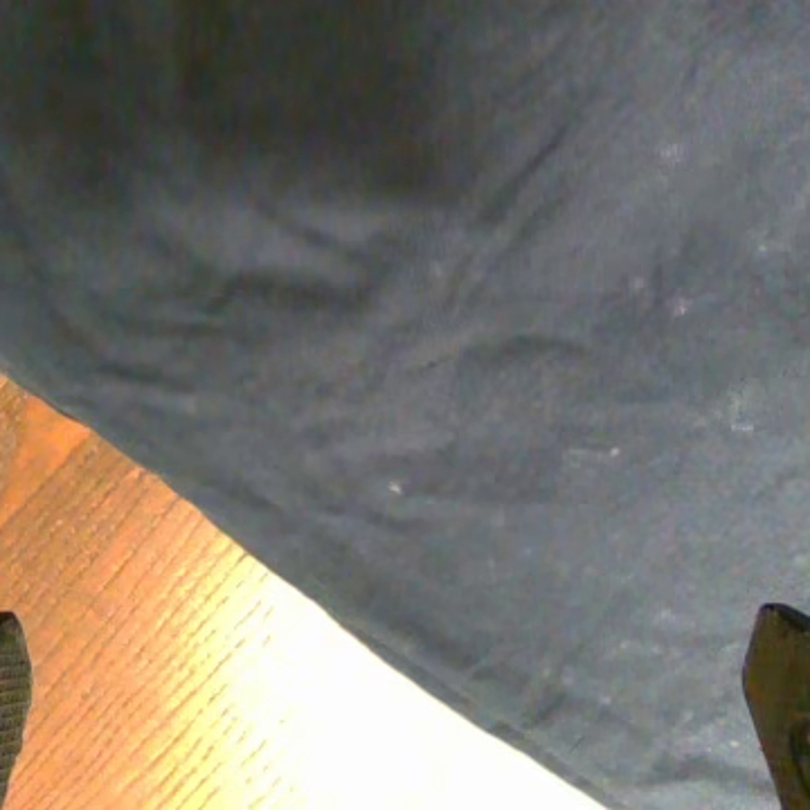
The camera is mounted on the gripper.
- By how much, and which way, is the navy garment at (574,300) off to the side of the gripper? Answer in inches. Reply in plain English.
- The TCP must translate sideways to align with the navy garment at (574,300), by 1.9 inches to the right.
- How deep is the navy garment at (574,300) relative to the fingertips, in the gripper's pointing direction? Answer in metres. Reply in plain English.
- Depth-wise, along the approach, the navy garment at (574,300) lies in front of the fingers by 0.103 metres.
